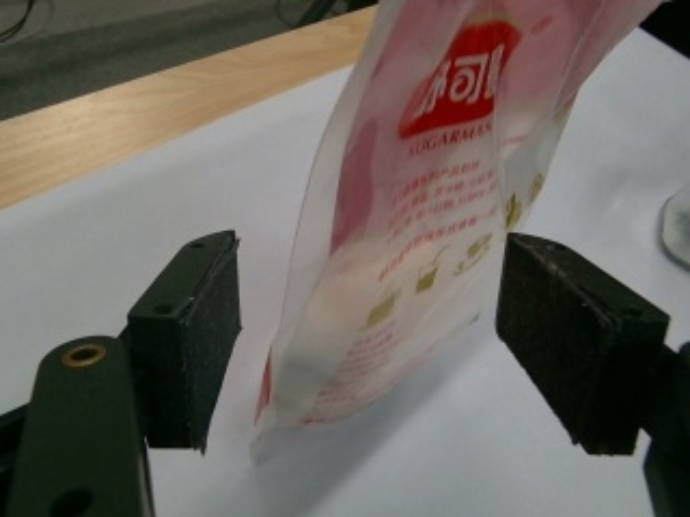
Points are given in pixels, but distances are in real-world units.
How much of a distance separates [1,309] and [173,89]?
0.666 ft

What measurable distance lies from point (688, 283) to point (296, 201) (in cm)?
27.7

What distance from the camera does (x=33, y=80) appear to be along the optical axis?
124.8cm

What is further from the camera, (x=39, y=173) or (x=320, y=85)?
(x=320, y=85)

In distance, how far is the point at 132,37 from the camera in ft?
4.71

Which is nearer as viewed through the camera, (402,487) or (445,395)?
(402,487)

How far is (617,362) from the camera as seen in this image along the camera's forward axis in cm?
7.3

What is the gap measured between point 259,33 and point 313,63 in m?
1.38

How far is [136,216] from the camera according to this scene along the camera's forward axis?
25.0 cm

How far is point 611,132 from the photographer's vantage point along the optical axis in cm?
41.9

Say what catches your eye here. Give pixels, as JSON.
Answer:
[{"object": "pouch", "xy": [425, 203]}]

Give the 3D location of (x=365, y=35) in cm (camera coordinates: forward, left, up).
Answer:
(44.5, -1.9, 21.3)

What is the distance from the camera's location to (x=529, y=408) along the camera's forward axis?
24.6cm

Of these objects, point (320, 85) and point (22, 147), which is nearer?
point (22, 147)

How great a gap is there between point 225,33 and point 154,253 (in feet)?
5.10

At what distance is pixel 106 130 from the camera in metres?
0.30

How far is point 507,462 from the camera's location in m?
0.23

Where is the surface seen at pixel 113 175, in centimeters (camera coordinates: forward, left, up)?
(26.1, 13.3, 4.8)
